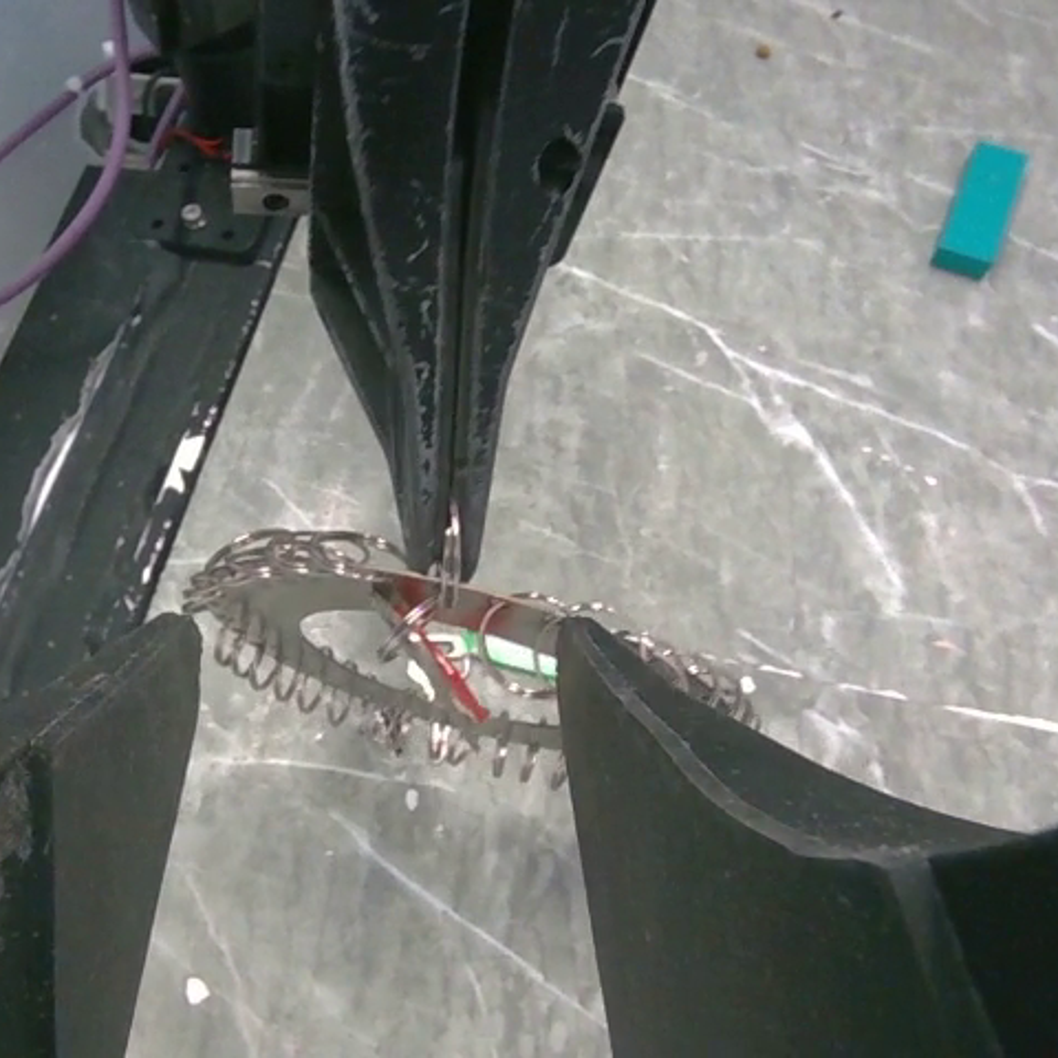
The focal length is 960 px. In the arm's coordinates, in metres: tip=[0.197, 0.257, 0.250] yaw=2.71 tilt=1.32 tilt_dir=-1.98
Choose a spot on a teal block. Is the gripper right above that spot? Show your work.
Teal block: pixel (970, 241)
Where the gripper would land: (442, 847)
Error right in the picture: about 0.258 m
Error up in the picture: about 0.272 m
Picture right, in the arm's axes = (cos(yaw), sin(yaw)) = (cos(2.71), sin(2.71)) = (-0.908, 0.418)
Picture up, in the arm's axes = (-sin(yaw), cos(yaw)) = (-0.418, -0.908)
Move = error right * picture right + error up * picture up = 0.258 * (-0.908, 0.418) + 0.272 * (-0.418, -0.908) = (-0.348, -0.139) m
Target = tip + move = (0.197, 0.257) + (-0.348, -0.139) = (-0.151, 0.118) m
Length of the move = sqrt((-0.348)^2 + (-0.139)^2) = 0.375 m
Lined up (within 0.02 m)? 0.375 >= 0.02, so no
